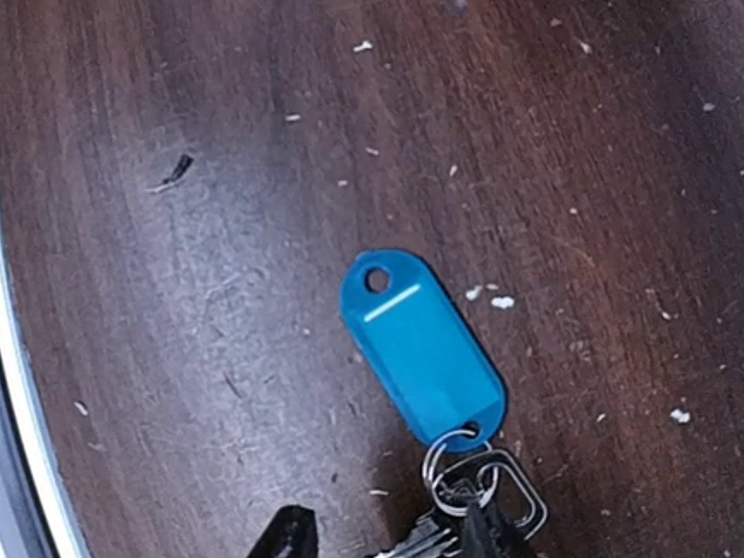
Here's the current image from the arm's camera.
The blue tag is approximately 22 mm in width.
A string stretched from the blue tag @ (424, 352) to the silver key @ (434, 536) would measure 43 mm.
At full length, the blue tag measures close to 49 mm.
